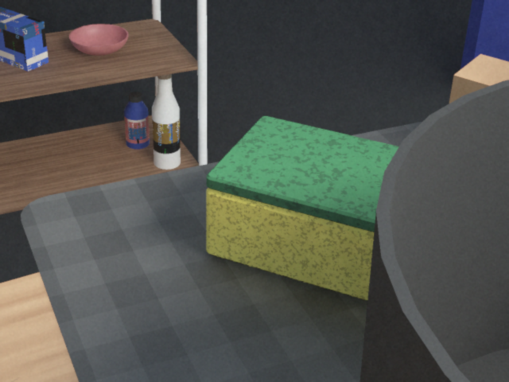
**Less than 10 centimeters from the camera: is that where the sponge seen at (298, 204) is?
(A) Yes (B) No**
B

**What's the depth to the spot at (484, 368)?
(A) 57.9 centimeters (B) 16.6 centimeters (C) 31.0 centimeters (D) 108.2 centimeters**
C

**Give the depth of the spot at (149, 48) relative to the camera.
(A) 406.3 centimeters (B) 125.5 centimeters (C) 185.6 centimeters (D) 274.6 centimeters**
C

